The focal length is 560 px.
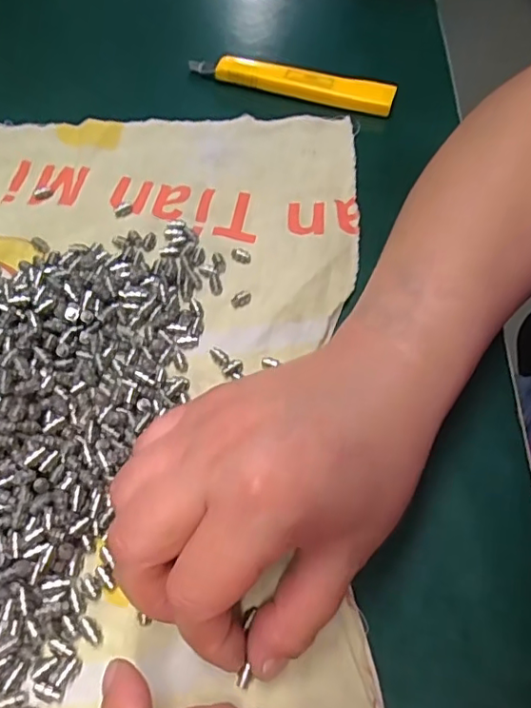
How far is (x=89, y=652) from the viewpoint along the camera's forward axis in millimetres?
201

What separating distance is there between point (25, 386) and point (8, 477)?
0.039 metres

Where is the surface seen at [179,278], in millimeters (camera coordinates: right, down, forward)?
(-44, -38, 284)

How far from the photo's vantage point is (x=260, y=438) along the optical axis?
177mm

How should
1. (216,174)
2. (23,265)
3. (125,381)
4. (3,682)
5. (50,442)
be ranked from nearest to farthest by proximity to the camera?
(3,682) < (50,442) < (125,381) < (23,265) < (216,174)

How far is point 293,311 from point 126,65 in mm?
397

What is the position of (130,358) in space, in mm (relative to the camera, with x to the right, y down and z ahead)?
(-63, 2, 259)

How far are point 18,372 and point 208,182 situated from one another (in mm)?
156

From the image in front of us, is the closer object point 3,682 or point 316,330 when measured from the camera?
point 3,682

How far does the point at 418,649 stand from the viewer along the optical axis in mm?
204

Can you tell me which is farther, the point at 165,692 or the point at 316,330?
the point at 316,330

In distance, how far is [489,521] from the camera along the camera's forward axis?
0.745 feet

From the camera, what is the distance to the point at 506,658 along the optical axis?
0.664ft

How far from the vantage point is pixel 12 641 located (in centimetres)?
19.7

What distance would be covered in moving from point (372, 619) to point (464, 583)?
3.9 cm

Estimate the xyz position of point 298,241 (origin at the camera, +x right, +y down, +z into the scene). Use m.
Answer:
(0.017, -0.060, 0.301)

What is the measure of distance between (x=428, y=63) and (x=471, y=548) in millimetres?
457

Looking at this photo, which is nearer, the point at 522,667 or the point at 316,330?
the point at 522,667

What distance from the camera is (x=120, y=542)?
0.173 m

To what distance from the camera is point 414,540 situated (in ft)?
0.729

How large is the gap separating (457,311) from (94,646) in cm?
18.4

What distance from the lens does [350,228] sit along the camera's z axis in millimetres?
306

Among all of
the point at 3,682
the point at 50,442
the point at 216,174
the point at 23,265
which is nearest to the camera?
the point at 3,682
